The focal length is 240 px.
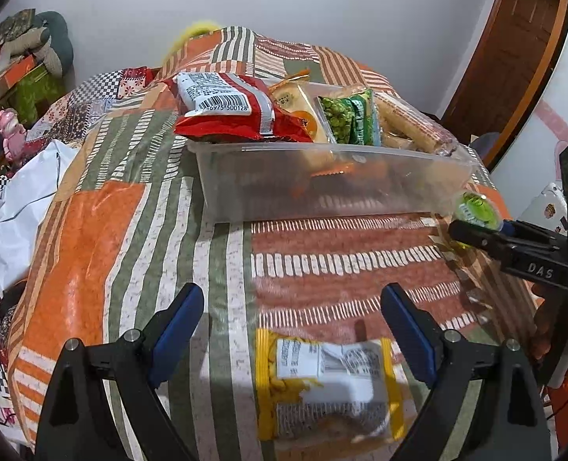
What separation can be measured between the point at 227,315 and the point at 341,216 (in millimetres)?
126

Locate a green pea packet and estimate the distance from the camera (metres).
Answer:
(347, 115), 0.172 metres

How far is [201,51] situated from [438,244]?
2.199 feet

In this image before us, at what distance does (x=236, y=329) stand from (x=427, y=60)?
2192 millimetres

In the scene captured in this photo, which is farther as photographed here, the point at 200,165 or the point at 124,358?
the point at 200,165

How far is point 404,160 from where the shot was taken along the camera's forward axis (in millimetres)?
160

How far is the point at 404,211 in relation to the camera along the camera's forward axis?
0.22 meters

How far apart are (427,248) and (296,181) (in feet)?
0.45

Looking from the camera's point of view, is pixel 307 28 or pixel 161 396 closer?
pixel 161 396

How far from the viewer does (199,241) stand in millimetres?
174

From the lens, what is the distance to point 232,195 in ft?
0.54

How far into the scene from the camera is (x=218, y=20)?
3.082ft

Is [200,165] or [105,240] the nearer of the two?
[200,165]

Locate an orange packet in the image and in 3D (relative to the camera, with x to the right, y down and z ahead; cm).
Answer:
(296, 104), at (1.0, -10.0, 17.2)

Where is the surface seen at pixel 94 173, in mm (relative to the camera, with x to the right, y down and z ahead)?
(-217, -62, 206)

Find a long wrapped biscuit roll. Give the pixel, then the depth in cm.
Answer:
[406, 119], 19.1 cm

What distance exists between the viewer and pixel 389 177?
175 mm

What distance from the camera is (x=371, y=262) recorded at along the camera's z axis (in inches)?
7.13

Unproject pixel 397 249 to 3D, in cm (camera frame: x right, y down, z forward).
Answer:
(9.9, 1.7, 19.4)

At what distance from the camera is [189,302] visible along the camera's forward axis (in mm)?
97

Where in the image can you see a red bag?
(226, 108)

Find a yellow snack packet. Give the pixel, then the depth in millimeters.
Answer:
(328, 386), 99 millimeters
